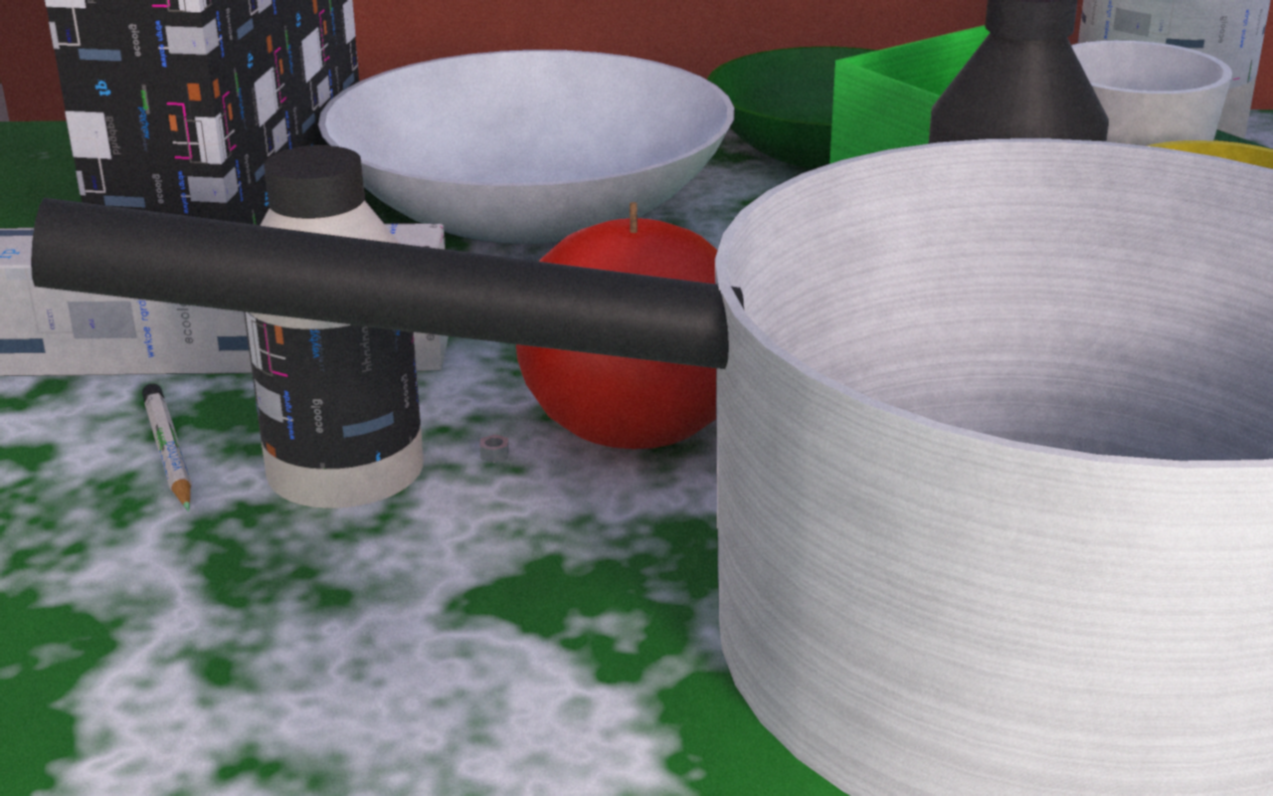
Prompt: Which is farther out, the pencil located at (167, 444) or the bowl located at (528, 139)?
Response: the bowl

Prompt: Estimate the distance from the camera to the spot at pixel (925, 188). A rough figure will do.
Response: ~509 mm

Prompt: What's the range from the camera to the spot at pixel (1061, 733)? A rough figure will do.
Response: ~374 mm

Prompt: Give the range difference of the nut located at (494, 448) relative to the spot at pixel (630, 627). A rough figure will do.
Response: ~82 mm

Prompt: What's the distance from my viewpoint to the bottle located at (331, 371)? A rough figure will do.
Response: ~513 mm

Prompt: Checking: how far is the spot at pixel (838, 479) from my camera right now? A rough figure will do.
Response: ~376 mm

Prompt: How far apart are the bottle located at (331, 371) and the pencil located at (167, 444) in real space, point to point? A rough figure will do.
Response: ~85 mm

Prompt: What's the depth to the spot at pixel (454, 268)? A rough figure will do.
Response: ~399 mm

